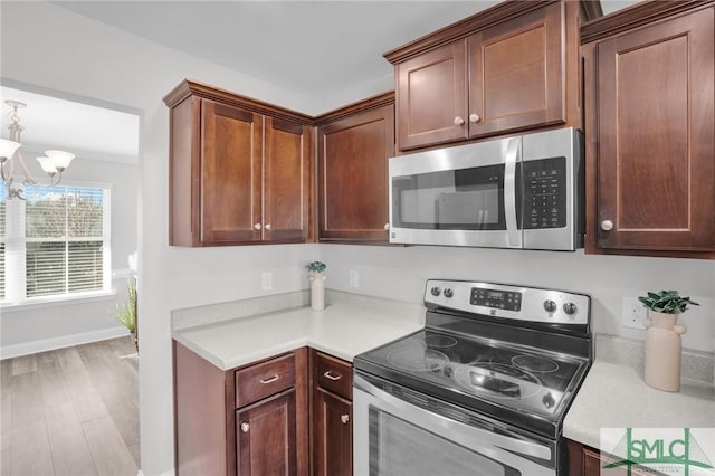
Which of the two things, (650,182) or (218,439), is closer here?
(650,182)

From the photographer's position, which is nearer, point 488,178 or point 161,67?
point 488,178

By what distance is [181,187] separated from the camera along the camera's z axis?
6.26 ft

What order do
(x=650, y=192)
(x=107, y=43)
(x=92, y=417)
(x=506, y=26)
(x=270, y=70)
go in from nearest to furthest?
1. (x=650, y=192)
2. (x=506, y=26)
3. (x=107, y=43)
4. (x=270, y=70)
5. (x=92, y=417)

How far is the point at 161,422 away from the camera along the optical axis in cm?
205

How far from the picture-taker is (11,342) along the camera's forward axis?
4.25 metres

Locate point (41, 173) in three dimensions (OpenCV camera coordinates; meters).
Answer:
(-3.86, -0.78, 4.42)

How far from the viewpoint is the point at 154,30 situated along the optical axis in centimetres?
188

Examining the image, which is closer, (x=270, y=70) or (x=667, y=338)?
(x=667, y=338)

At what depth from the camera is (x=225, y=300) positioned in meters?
2.27

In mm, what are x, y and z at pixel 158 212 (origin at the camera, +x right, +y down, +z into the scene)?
(-1111, -140, 2016)

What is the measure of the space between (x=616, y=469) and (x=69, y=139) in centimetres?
547

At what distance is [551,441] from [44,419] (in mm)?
3592

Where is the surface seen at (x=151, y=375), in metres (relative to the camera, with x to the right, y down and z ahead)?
(-1.15, 0.77, 2.02)

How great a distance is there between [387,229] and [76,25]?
5.92 feet

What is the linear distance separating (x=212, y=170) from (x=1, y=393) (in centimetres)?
336

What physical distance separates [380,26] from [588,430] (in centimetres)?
191

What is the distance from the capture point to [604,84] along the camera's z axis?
1.26 meters

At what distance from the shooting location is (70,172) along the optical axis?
4656mm

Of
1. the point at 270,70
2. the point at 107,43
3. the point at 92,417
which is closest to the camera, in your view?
the point at 107,43

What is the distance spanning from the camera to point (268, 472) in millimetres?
1690

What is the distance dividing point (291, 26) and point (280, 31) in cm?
8

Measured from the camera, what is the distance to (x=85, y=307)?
15.8 feet
